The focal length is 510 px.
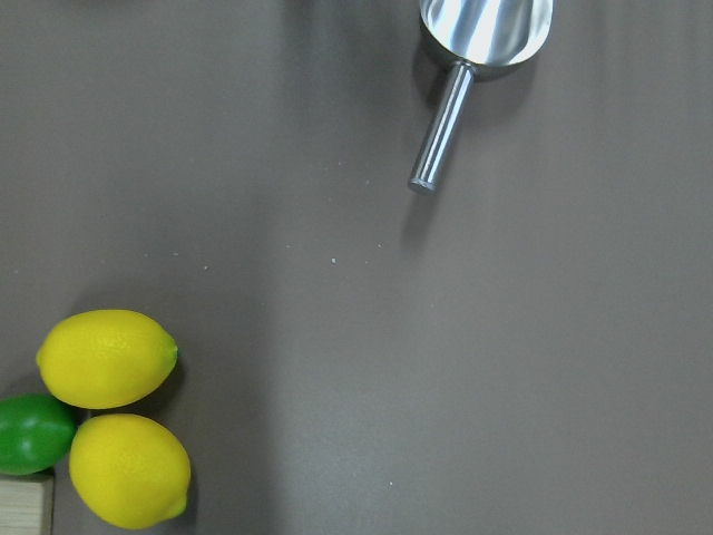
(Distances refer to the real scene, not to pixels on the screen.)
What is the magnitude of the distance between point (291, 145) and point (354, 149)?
0.161 ft

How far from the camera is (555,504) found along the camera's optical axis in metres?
0.399

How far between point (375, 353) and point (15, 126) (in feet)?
1.067

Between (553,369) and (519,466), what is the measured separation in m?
0.079

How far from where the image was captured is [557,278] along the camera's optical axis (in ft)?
1.321

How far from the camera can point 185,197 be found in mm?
394

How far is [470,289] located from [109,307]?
27.6 centimetres

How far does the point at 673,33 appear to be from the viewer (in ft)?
1.347

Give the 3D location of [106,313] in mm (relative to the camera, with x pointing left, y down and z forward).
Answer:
(171, 33, 350)

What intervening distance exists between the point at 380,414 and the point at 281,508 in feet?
0.340

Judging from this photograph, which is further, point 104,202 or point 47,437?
point 104,202

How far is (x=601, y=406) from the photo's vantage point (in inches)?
15.83

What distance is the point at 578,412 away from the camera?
0.401 metres

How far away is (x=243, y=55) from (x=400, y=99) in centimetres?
12.6

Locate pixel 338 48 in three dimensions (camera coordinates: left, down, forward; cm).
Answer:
(1.5, -16.9, 40.1)

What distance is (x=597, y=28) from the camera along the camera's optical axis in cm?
40.8

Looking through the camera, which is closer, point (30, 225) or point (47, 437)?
point (47, 437)

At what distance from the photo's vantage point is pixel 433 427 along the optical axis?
0.397m

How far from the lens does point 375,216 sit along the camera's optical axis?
1.308 ft

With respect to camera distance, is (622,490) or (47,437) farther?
(622,490)

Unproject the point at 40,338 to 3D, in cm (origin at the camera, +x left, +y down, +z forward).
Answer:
(23.9, 5.5, 38.8)
